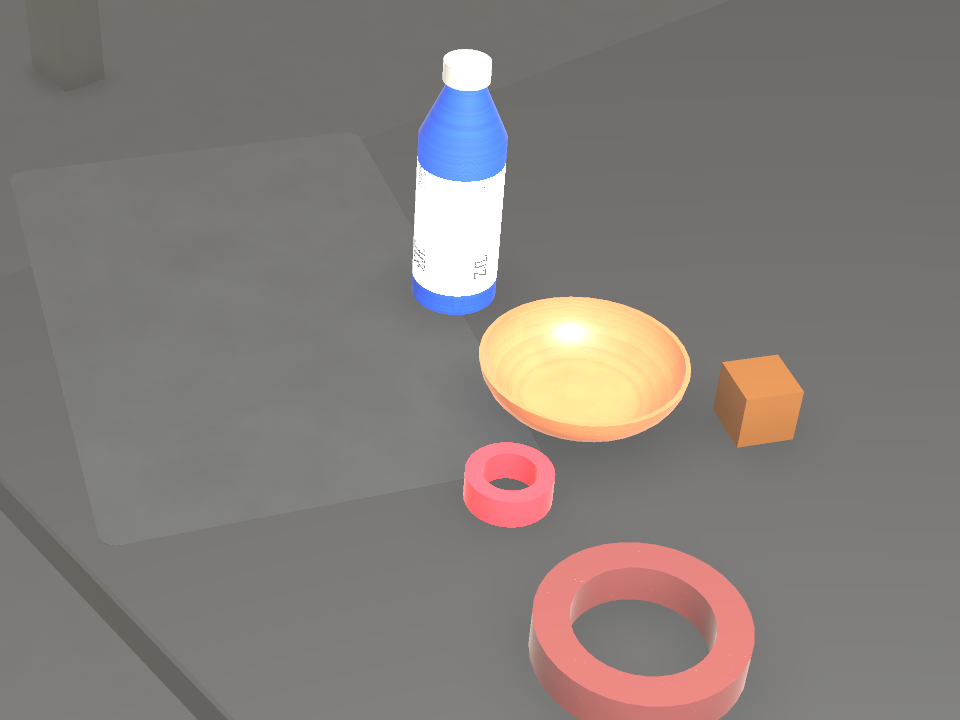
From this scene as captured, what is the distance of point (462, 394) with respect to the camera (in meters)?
1.015

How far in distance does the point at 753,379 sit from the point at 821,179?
321 mm

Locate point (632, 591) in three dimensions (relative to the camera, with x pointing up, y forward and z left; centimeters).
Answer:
(-12.5, 88.0, -8.2)

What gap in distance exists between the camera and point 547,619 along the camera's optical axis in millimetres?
835

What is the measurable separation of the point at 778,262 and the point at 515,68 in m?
1.814

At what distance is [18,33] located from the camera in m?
2.897

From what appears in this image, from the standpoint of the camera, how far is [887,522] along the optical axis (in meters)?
0.945

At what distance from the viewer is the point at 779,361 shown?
100.0 cm

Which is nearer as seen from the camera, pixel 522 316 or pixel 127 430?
pixel 127 430

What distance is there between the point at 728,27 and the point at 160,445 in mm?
727

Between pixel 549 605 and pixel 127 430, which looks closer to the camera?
pixel 549 605

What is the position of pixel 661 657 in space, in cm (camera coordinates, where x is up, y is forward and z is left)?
(-15.5, 85.1, -9.5)

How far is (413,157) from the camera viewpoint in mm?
1239

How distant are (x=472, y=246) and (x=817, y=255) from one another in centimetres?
27.1

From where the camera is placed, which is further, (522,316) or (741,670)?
(522,316)

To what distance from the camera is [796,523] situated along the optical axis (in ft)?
3.083

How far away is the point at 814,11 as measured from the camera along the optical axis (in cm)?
148.9
